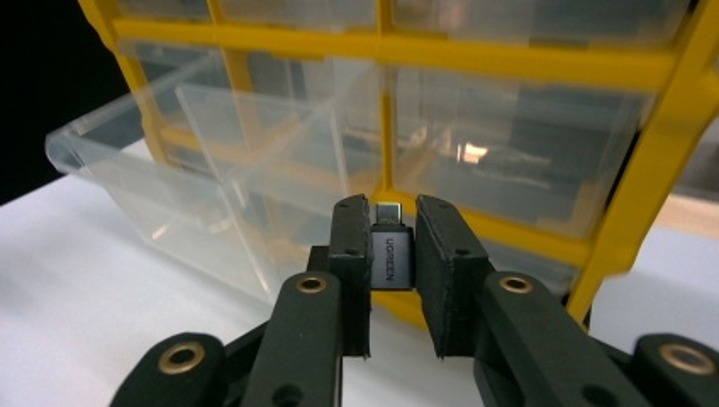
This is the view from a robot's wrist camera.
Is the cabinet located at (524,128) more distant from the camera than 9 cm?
yes
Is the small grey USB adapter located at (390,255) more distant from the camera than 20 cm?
no
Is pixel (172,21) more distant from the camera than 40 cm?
no
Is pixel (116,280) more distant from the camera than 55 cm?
no
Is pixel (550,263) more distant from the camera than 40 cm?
no
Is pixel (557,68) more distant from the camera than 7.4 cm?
yes
